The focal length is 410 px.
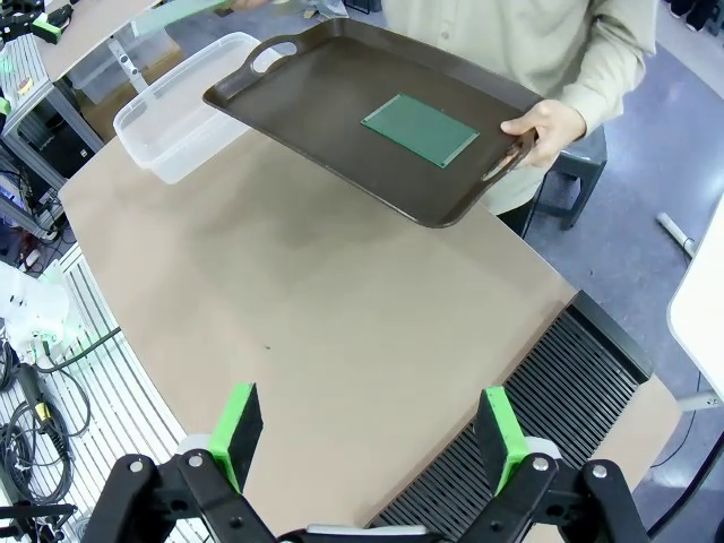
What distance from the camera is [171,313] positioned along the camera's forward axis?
24.39 inches

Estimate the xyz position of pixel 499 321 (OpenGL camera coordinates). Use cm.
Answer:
(20.8, -6.0, -58.7)

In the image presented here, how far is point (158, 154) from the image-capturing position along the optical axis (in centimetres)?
72.8

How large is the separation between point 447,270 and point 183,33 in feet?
8.45

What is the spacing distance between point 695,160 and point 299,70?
7.690 feet

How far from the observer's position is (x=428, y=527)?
18.75 inches

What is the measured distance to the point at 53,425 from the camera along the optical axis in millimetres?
667

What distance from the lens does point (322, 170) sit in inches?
27.19

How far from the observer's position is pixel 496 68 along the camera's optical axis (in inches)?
20.18

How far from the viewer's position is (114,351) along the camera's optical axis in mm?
741

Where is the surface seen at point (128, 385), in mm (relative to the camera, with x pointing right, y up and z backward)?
(-478, -211, -718)

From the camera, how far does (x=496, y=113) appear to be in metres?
0.48

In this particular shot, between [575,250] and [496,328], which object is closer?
[496,328]

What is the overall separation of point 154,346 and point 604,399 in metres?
0.72

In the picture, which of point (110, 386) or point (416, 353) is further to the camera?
point (110, 386)

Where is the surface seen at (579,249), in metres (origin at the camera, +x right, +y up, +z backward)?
(0.923, 0.139, -1.544)

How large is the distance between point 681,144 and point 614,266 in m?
1.07

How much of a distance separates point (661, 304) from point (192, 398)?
5.907 feet

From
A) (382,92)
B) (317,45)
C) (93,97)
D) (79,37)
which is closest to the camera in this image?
(382,92)

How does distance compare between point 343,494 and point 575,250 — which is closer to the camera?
point 343,494

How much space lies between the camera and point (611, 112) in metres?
0.45

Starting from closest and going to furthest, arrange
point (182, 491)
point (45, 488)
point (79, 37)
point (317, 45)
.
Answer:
point (182, 491) → point (317, 45) → point (45, 488) → point (79, 37)

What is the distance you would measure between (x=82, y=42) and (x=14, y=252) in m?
1.21
